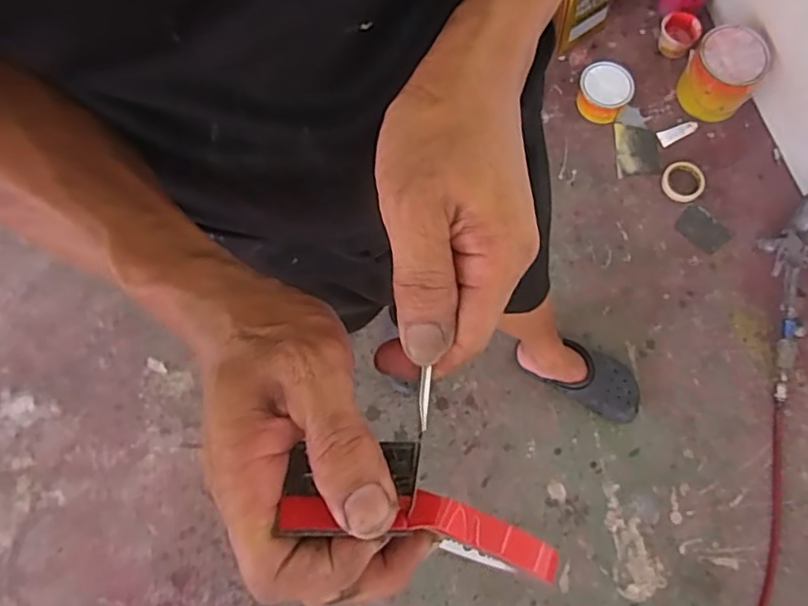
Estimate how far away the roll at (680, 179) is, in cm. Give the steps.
Opposite edges: (659, 183), (706, 183)
Real span ~ 10.8 cm
Span in pixels = 706 - 659 = 47 px
Focal length ~ 600 px
Depth = focal length * real span / span in pixels = 600 * 10.8 / 47 = 137.9 cm
